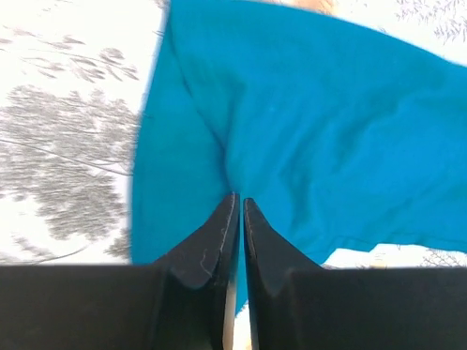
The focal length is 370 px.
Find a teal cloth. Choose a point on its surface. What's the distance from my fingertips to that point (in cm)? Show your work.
Where the fingertips would meet: at (238, 205), depth: about 14.9 cm
Teal cloth: at (365, 141), depth: about 23.1 cm
Forward = object depth - fingertip depth = 23.1 - 14.9 = 8.2 cm
Right of the fingertips: about 7.9 cm
Down from the fingertips: about -3.0 cm
Straight-line distance = sqrt(forward^2 + right^2 + down^2) = sqrt(8.2^2 + 7.9^2 + (-3.0)^2) = 11.8 cm
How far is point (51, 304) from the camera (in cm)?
3.2
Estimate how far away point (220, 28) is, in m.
0.23
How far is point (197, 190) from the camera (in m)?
0.24
